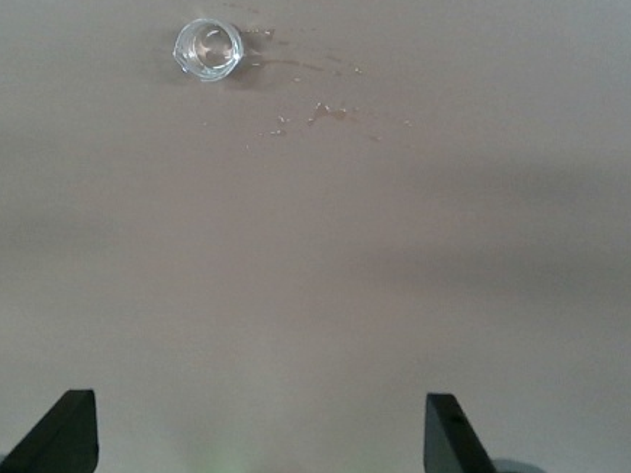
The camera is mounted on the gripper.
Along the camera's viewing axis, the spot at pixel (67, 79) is 49.4 centimeters out.
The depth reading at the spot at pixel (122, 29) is 47.8 centimeters.
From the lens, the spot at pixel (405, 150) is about 51.8 centimeters away.
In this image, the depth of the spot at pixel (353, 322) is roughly 58.7 centimeters.
